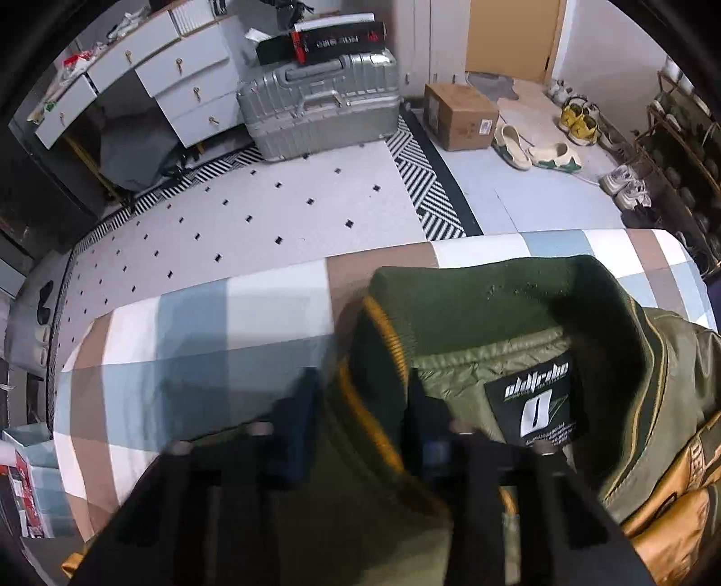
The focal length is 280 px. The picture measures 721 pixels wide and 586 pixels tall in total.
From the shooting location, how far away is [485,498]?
1.79 inches

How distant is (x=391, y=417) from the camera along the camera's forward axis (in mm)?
88

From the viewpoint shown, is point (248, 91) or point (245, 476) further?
point (248, 91)

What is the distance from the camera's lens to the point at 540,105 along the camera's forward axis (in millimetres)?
845

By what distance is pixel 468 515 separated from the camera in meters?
0.042

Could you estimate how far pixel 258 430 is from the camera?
0.071 metres

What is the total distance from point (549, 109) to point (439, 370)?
4.813ft

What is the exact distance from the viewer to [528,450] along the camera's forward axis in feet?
0.199

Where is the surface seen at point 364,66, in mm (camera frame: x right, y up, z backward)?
(4, 693, -582)

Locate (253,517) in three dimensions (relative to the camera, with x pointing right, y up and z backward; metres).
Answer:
(-0.022, -0.044, -0.040)

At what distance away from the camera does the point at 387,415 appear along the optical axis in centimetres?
8.9

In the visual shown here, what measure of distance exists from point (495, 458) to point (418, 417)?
0.028m

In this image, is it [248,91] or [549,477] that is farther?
[248,91]

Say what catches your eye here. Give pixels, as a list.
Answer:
- ribbed dark-green collar (496, 293)
- checked bed cover (203, 325)
- cardboard box (460, 115)
- silver suitcase (316, 104)
- patterned rug (271, 199)
- black neck label (536, 401)

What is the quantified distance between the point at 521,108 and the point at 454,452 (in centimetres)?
133.5

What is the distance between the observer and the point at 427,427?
73 mm

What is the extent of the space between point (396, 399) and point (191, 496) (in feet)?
0.234
